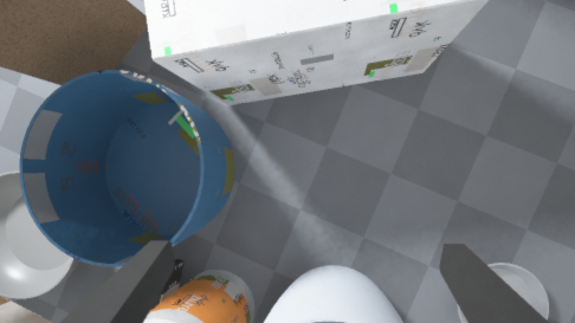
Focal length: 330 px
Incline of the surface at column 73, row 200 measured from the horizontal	87 deg
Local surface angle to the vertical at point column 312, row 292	2 deg
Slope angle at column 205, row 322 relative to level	90 deg
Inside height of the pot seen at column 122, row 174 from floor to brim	7 centimetres
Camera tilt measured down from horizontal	82 deg
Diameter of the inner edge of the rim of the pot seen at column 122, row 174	11 centimetres
